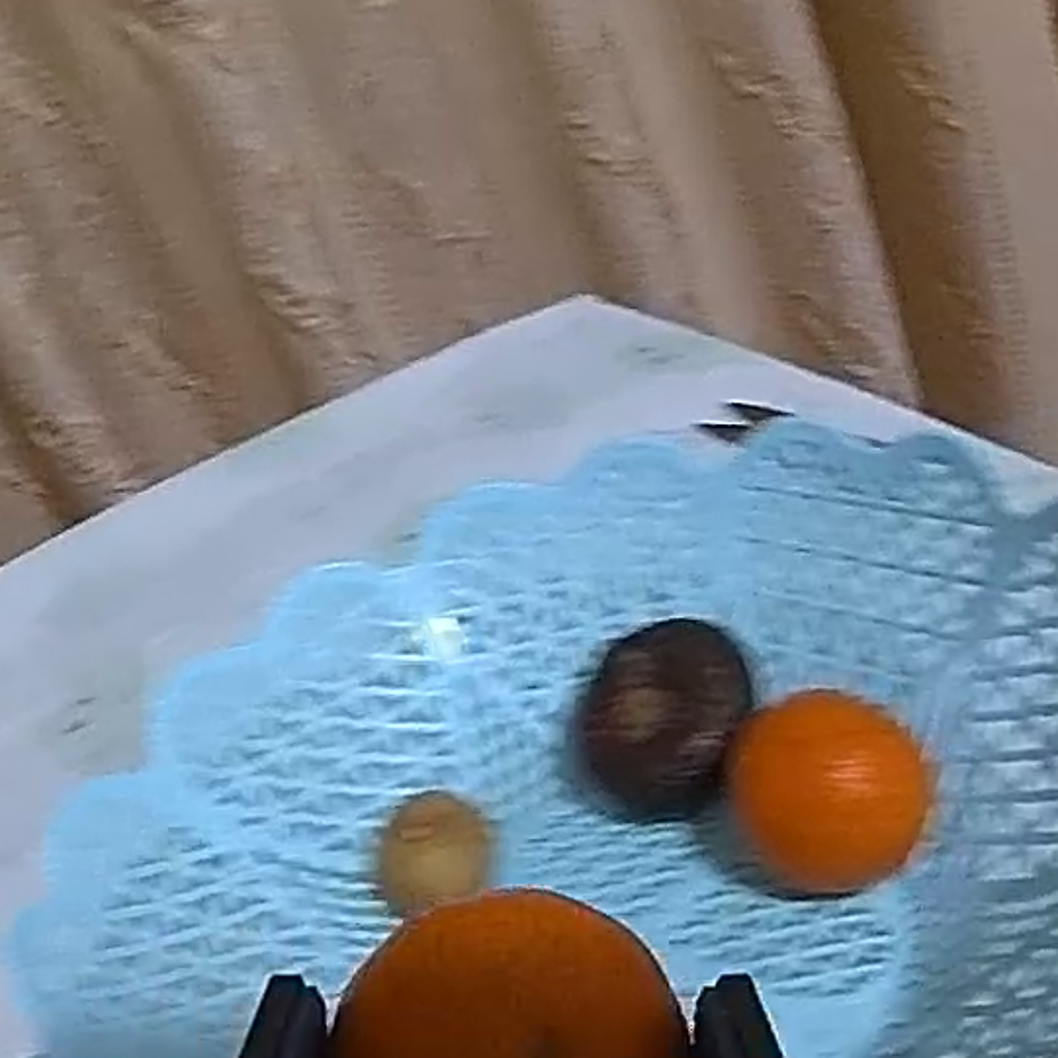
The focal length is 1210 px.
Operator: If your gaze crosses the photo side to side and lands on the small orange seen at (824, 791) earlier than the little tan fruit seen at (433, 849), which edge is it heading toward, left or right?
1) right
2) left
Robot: 2)
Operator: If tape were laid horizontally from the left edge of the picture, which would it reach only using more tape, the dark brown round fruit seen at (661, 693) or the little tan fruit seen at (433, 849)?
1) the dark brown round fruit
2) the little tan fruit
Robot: 1)
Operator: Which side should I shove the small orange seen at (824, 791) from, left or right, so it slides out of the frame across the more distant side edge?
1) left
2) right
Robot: 2)
